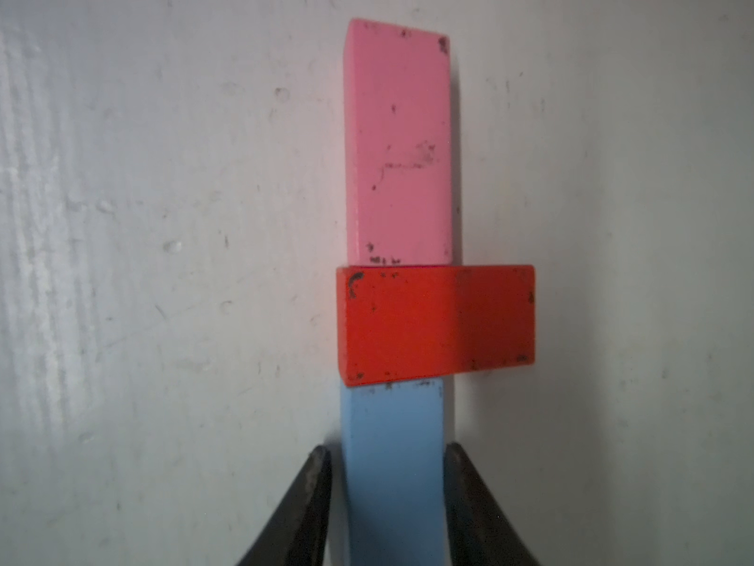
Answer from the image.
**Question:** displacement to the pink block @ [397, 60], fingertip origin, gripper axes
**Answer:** right by 2mm, up by 99mm, forward by 37mm

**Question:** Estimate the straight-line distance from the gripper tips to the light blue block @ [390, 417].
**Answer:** 17mm

